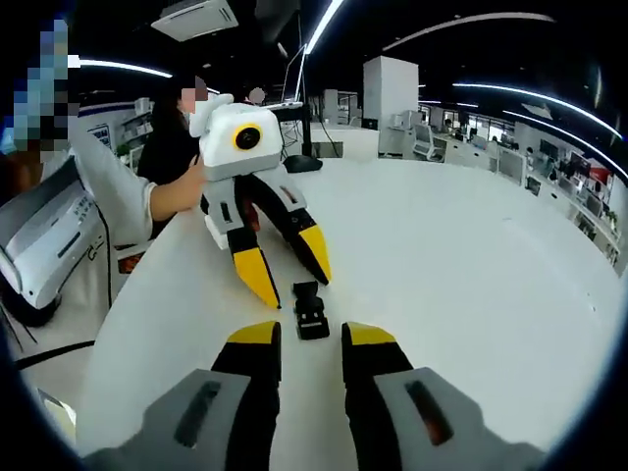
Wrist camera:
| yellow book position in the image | Not in frame |
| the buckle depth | 0.134 meters |
